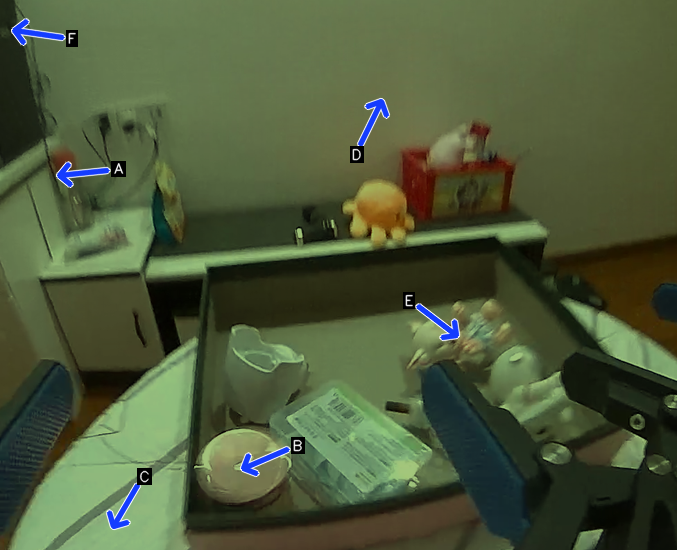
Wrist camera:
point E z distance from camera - 30.9 cm
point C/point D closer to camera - Point C
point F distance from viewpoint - 79.4 cm
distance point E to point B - 18.3 cm
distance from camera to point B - 19.5 cm
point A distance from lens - 102.2 cm
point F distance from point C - 128.4 cm
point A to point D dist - 101.6 cm
